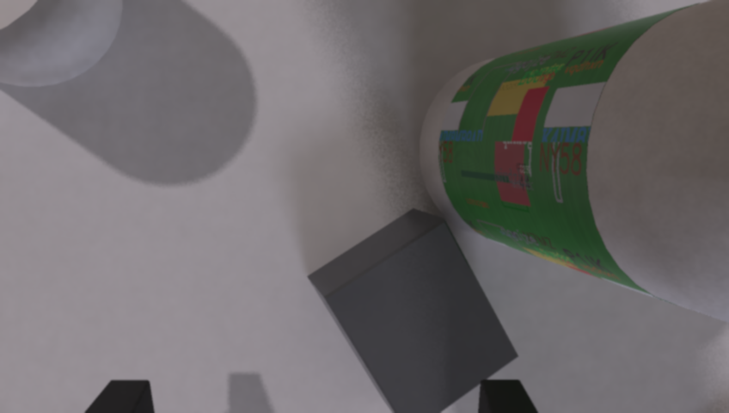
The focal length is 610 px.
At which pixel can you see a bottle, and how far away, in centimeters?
[598, 154], 9.9 centimeters

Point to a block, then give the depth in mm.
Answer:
[414, 314], 157 mm

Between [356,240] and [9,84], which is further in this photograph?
[356,240]

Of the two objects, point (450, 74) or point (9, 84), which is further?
point (450, 74)

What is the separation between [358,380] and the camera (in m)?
0.181

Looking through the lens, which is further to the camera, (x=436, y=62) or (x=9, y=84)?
(x=436, y=62)

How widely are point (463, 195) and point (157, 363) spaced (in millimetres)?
93

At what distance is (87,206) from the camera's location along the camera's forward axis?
0.156 metres

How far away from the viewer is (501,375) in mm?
194

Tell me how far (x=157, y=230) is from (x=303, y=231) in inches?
1.54

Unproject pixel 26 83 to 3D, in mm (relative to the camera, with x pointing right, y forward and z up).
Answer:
(-78, 140, 28)

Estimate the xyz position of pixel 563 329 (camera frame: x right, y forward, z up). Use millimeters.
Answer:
(65, 198, -40)

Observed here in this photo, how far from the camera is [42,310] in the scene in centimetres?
15.6

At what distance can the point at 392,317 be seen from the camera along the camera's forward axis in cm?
15.5

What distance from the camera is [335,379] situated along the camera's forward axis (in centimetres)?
17.9

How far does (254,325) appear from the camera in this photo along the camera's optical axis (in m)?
0.171

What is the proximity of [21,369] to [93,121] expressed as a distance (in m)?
0.066

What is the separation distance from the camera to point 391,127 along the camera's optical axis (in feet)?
0.576
